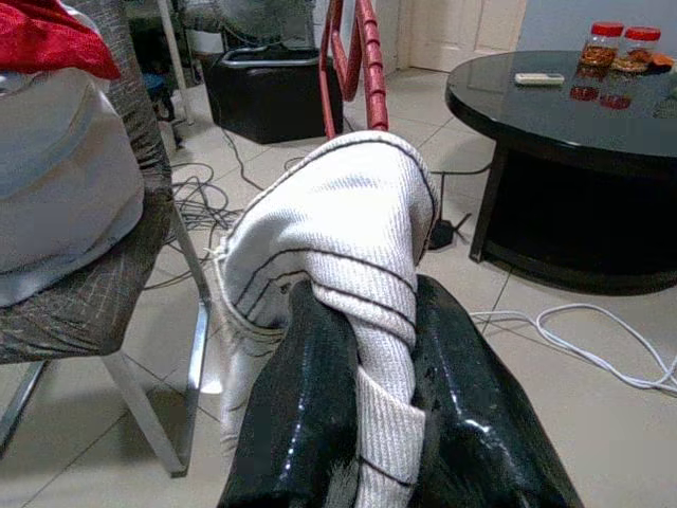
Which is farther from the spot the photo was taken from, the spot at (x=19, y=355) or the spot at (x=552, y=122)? spot at (x=552, y=122)
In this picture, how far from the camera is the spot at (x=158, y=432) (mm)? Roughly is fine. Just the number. 675
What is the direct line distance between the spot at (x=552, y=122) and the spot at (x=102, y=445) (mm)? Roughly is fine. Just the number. 1161
